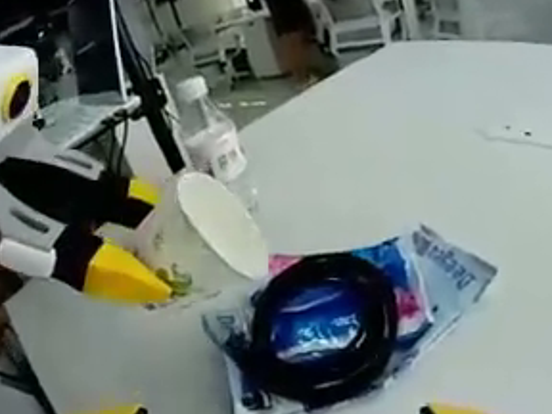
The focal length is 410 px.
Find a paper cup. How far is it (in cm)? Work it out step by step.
Position in the image: (200, 240)
Endpoints: (161, 198), (241, 283)
Span in pixels = √((241 - 161)² + (283 - 198)²) = 117 px
Real span ≈ 6.2 cm
Distance = focal length × real span / span in pixels = 410 × 6.2 / 117 = 21.7 cm
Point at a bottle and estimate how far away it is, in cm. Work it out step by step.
Position in the image: (207, 131)
Endpoints: (186, 155), (239, 138)
Span in pixels = √((239 - 186)² + (155 - 138)²) = 56 px
Real span ≈ 5.9 cm
Distance = focal length × real span / span in pixels = 410 × 5.9 / 56 = 43.2 cm
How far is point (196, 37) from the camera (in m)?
4.654
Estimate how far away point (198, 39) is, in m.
4.579
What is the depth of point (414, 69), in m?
0.813
